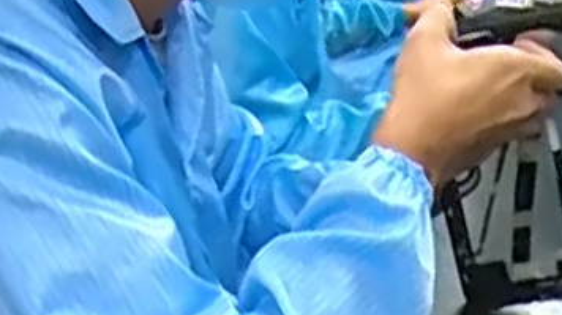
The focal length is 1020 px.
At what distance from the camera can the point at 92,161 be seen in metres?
0.546

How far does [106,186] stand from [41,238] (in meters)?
0.047

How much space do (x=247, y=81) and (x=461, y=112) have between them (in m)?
0.588

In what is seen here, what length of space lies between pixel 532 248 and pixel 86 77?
39.9 cm

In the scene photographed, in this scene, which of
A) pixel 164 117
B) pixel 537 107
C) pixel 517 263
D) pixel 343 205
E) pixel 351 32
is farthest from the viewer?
pixel 351 32

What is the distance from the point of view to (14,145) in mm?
545

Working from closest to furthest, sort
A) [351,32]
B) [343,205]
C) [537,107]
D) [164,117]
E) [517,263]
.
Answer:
[343,205] < [537,107] < [164,117] < [517,263] < [351,32]

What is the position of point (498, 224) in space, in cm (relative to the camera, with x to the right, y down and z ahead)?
(16.8, 5.2, 80.3)

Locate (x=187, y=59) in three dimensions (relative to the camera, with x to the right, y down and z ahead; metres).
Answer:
(-0.072, -0.076, 0.783)

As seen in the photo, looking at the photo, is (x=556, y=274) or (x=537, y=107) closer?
(x=537, y=107)

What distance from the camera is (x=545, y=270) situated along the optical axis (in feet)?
2.683

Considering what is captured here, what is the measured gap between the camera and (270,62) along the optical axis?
125.6 cm

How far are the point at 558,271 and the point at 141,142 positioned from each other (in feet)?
1.202

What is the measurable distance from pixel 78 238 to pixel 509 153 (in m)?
0.359

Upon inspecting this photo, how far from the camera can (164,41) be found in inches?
29.61

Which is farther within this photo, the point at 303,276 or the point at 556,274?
the point at 556,274

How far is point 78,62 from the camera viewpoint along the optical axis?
572 mm

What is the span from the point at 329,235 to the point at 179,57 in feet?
0.797

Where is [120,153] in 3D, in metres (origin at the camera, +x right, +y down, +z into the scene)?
(-0.097, -0.002, 0.619)

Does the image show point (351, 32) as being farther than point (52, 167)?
Yes

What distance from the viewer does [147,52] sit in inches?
27.87

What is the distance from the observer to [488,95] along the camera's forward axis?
0.658 meters

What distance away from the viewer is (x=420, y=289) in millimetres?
578
